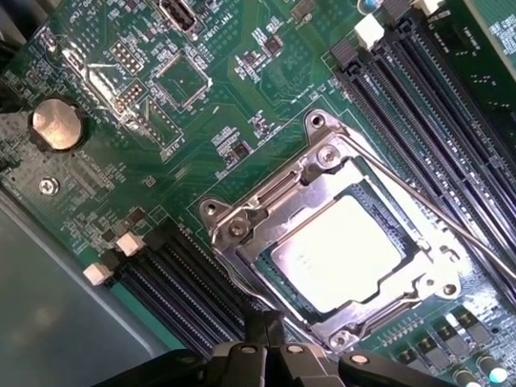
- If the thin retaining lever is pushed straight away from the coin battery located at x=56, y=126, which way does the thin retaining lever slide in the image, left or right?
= right
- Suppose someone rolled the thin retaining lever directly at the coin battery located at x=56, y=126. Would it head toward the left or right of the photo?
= left
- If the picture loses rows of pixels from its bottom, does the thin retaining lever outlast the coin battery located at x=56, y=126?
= no
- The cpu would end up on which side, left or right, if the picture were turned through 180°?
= left
